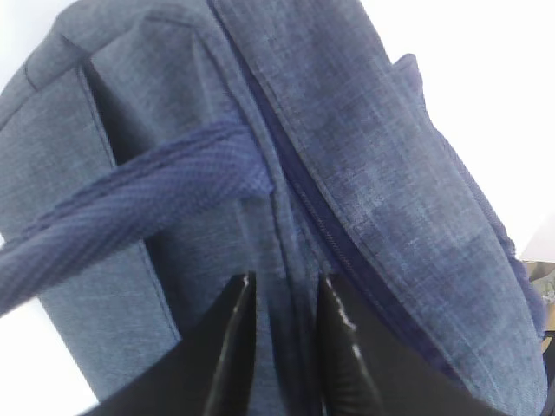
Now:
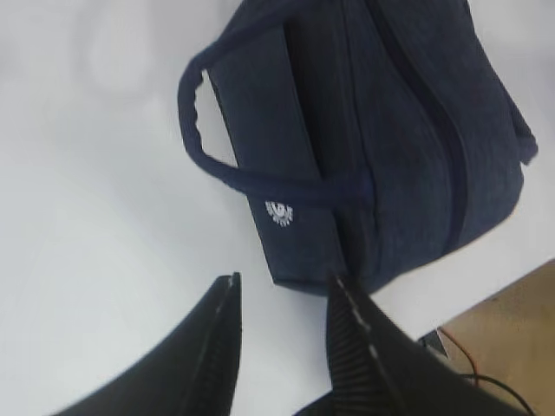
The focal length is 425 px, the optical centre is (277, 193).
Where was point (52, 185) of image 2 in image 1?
out of view
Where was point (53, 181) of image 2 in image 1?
out of view
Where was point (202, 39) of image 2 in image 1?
out of view
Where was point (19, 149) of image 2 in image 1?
out of view
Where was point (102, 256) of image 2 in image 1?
out of view
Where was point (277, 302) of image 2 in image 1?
out of view
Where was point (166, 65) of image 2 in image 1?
out of view
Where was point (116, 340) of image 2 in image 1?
out of view
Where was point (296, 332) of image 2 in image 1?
out of view
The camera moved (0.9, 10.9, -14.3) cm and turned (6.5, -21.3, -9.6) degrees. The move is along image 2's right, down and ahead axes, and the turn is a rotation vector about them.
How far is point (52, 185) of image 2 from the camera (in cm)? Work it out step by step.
In image 1: out of view, so can't triangulate
Depth ~ 39.6 cm
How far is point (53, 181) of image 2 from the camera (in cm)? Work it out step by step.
In image 1: out of view, so can't triangulate
Depth ~ 39.6 cm
